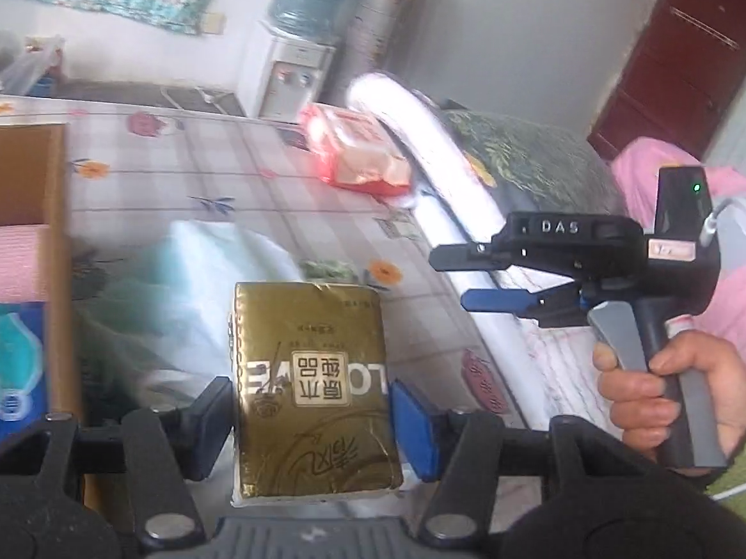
[request] Rotating the image by a half turn, which half holds the pale plastic bag at (205,281), left or right?
[A] left [B] right
[reply] B
[request] Suppose a toy car drives from the pale plastic bag at (205,281) straight to the photo's right side. Does it have to cross the middle of the photo?
[A] yes [B] no
[reply] A
